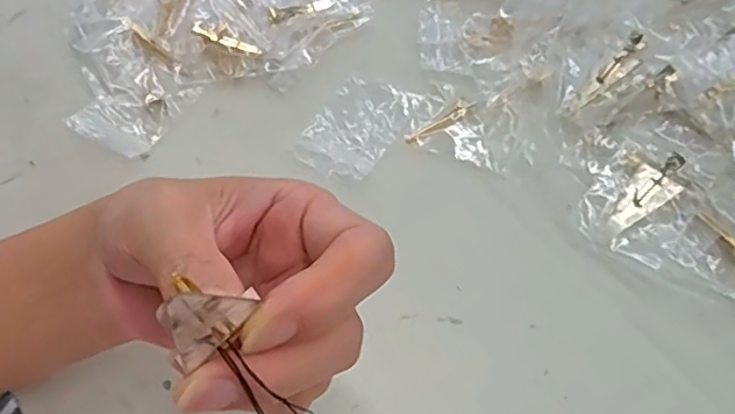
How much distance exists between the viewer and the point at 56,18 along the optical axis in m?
0.42

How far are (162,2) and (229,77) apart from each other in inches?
2.59

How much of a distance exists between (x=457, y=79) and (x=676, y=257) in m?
0.15

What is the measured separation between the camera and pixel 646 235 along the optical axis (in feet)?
1.06

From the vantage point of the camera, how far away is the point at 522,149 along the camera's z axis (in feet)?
1.18

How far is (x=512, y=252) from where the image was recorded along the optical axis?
33.1cm

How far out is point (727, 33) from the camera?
36.3 centimetres

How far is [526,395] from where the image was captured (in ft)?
0.97

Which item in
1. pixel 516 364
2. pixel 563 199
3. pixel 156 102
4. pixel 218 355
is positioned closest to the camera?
pixel 218 355

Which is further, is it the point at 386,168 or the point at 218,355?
the point at 386,168

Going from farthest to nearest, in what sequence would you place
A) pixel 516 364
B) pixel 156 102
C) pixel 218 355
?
pixel 156 102
pixel 516 364
pixel 218 355

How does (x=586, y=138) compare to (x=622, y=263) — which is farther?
(x=586, y=138)

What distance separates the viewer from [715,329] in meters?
0.31

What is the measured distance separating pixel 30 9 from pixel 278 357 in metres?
0.37

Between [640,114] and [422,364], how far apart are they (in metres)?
0.18

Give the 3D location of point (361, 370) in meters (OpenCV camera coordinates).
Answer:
(-0.003, 0.075, 0.302)

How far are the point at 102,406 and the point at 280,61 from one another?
0.21m

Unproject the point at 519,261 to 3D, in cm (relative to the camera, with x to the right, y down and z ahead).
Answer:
(7.6, 2.7, 32.9)

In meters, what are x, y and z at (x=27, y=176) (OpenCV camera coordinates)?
(-0.190, -0.017, 0.365)

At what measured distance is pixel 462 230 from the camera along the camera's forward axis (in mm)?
337

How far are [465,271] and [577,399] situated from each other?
7.8 centimetres

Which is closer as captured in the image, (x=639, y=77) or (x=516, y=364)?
(x=516, y=364)

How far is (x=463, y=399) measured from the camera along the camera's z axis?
11.63 inches
